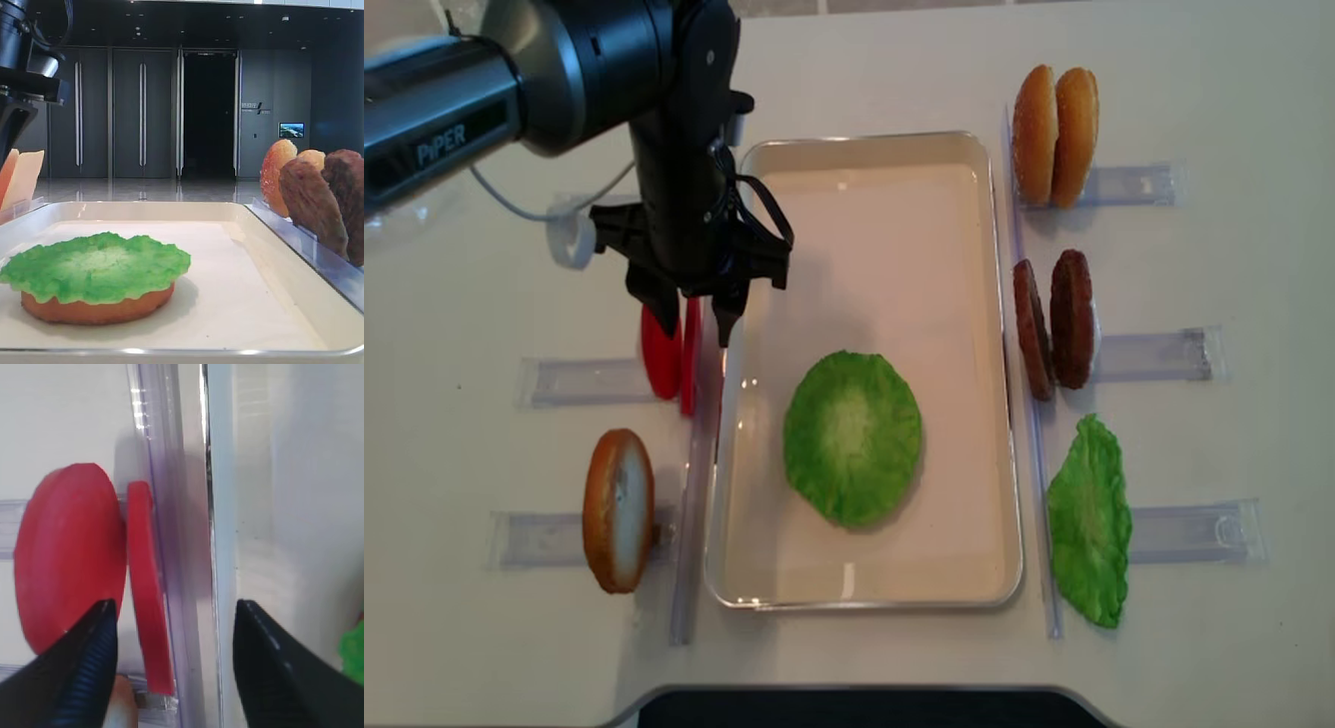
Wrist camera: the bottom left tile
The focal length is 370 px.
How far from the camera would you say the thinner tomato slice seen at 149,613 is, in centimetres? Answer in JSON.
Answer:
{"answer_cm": 11.7}
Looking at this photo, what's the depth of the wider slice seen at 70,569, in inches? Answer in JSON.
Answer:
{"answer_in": 5.1}
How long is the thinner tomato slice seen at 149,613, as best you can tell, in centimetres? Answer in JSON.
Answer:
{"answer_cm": 7.7}
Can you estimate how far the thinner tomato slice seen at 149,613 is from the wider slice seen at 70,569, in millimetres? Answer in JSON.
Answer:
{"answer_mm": 33}
